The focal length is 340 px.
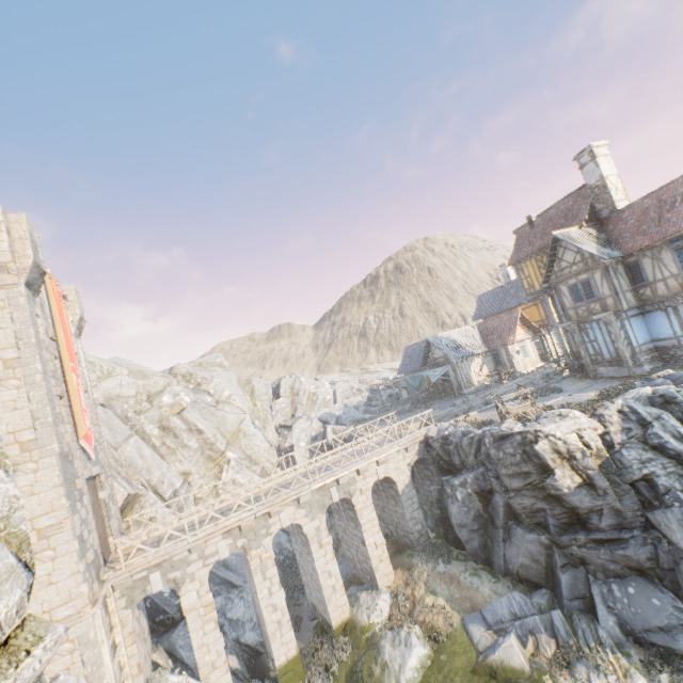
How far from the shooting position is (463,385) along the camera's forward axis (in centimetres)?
3356

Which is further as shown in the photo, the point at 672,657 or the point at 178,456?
the point at 178,456

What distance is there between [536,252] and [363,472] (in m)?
20.9

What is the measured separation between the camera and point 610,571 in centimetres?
1371

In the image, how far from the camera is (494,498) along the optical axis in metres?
17.1

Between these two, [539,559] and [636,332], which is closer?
[539,559]

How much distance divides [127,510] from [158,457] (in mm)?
5728

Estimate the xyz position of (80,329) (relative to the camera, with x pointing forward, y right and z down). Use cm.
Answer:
(2034, -1554, -73)

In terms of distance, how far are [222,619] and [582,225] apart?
107 feet

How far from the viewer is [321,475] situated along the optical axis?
18422mm

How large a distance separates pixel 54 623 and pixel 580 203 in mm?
31707

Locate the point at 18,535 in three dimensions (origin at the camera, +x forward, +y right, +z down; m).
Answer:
(6.39, -6.04, 3.63)

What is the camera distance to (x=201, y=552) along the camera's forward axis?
15.5 m

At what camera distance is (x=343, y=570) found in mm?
21984

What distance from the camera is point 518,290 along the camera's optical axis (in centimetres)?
3847

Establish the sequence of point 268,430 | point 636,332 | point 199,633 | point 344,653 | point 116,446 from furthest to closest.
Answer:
point 268,430, point 116,446, point 636,332, point 344,653, point 199,633

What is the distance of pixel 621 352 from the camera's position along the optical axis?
20516mm

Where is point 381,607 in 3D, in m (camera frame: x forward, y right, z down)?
(17.59, 2.06, 13.72)

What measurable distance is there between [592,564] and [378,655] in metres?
9.83

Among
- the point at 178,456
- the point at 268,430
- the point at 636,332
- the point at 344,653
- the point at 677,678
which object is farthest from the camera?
the point at 268,430

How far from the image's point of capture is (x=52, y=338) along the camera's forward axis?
14.8m

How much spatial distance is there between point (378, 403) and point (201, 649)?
100 feet

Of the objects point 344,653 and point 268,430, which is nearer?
point 344,653
